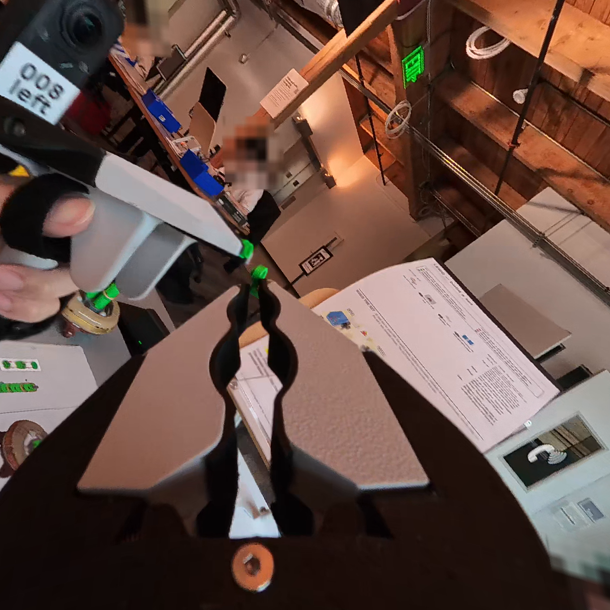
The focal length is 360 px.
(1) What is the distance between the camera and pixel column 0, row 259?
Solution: About 170mm from the camera.
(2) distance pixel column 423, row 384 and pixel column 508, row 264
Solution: Close to 4489mm.
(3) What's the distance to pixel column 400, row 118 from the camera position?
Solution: The camera is 4674mm from pixel column 400, row 118.
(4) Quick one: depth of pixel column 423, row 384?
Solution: I'd say 511mm.
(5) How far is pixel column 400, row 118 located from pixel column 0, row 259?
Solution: Roughly 5184mm in a straight line.
